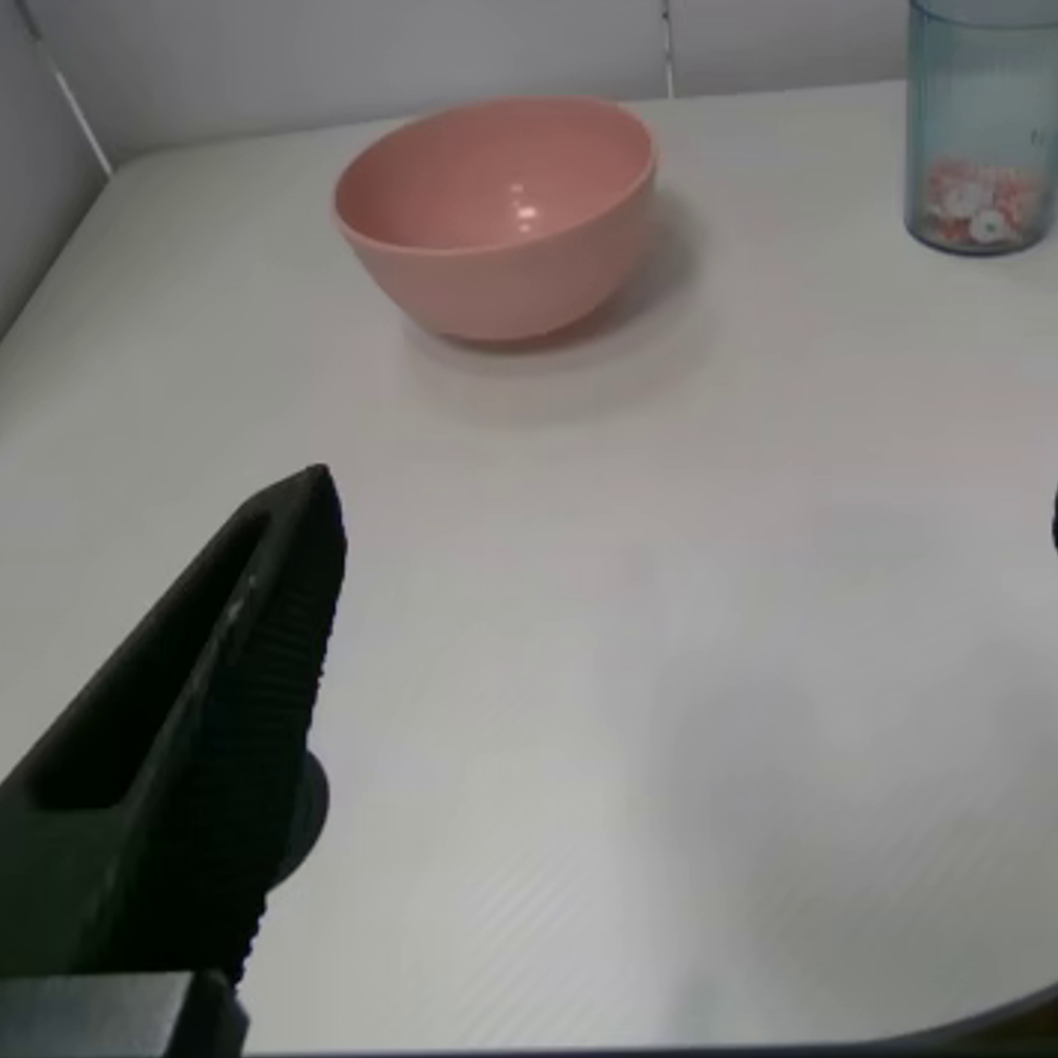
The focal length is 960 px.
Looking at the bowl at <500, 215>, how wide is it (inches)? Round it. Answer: approx. 6 in
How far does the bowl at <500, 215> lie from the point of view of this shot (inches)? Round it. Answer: approx. 20 in
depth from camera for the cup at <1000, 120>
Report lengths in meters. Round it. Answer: approx. 0.41 m
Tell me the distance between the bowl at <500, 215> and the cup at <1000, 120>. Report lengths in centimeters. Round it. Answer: approx. 24 cm
